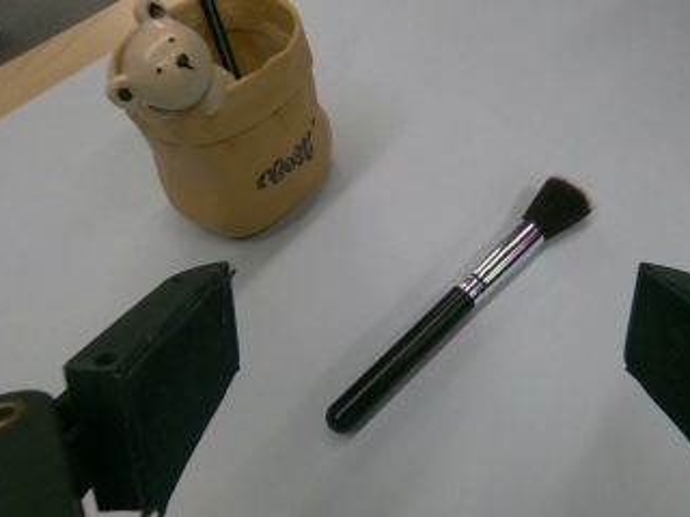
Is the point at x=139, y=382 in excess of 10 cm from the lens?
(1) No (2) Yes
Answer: 1
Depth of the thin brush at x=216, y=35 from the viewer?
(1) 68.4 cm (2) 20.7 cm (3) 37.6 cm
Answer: 2
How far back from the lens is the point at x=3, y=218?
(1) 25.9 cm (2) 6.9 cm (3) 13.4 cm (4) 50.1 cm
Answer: 1
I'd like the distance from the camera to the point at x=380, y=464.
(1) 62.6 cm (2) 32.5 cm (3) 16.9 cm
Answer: 3
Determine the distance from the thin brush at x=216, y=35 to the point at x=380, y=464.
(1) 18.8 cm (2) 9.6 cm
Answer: 1
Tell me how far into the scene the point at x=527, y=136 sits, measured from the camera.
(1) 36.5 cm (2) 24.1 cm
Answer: 2
